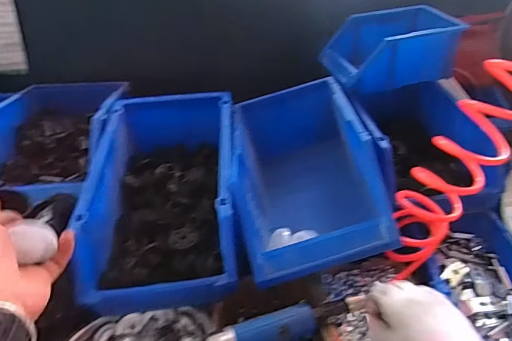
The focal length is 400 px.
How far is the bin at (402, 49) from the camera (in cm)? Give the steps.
Endpoints: (320, 54), (465, 29)
Real span ≈ 29.1 cm
Span in pixels = √((465 - 320)² + (54 - 29)²) = 147 px
Depth = focal length × real span / span in pixels = 400 × 29.1 / 147 = 79.2 cm
